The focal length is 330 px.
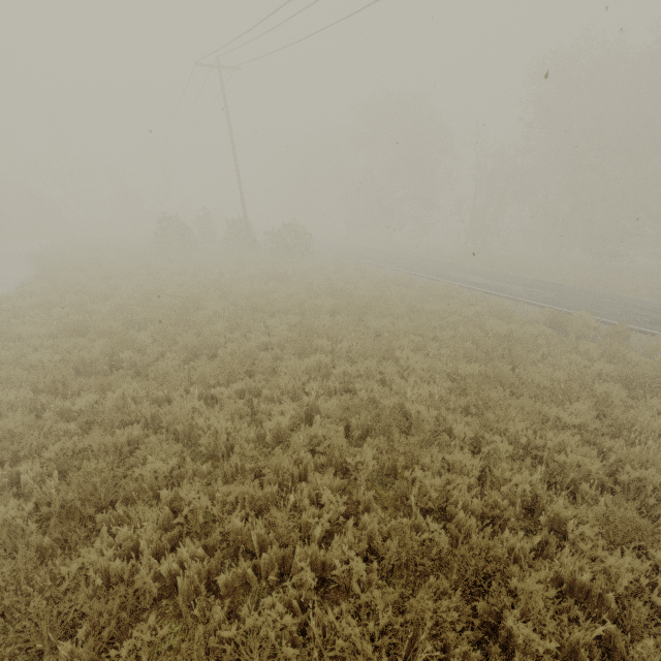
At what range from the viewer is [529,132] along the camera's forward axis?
3025 cm

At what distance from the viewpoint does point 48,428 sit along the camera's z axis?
16.2 feet

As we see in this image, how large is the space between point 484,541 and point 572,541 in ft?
3.75

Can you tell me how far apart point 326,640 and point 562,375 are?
715 cm

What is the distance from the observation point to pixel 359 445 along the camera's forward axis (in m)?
5.63

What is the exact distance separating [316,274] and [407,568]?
15.4 m

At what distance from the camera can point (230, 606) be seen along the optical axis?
3.29 m

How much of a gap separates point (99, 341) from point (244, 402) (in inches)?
184

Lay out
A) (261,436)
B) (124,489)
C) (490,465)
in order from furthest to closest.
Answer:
(261,436) → (490,465) → (124,489)

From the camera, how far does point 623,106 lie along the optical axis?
27.2m

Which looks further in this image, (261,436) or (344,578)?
(261,436)

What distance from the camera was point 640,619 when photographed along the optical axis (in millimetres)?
3162

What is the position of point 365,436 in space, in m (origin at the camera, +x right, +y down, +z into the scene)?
(0.61, 1.88, 5.87)

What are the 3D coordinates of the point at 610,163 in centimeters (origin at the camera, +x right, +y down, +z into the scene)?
(2076, -1235, 2447)

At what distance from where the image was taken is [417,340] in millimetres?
9086

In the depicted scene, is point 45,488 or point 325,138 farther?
point 325,138

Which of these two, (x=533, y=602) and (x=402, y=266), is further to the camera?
(x=402, y=266)

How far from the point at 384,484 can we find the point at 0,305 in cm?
1213

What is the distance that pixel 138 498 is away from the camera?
14.5ft

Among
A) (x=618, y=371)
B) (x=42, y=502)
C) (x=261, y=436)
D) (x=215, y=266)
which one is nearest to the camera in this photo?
(x=42, y=502)

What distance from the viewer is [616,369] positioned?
27.0 feet

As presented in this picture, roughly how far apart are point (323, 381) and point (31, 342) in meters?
6.99

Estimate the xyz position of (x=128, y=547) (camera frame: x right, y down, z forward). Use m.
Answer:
(-2.17, 2.33, 3.55)
